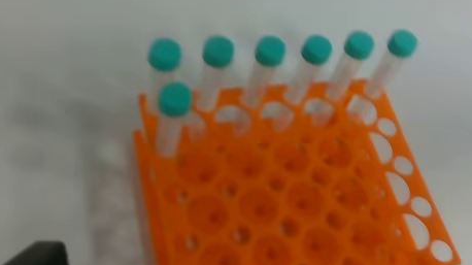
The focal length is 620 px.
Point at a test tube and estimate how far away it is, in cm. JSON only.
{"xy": [174, 98], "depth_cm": 38.9}
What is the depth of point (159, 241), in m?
0.446
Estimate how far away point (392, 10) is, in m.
0.696
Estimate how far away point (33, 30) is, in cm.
54.6
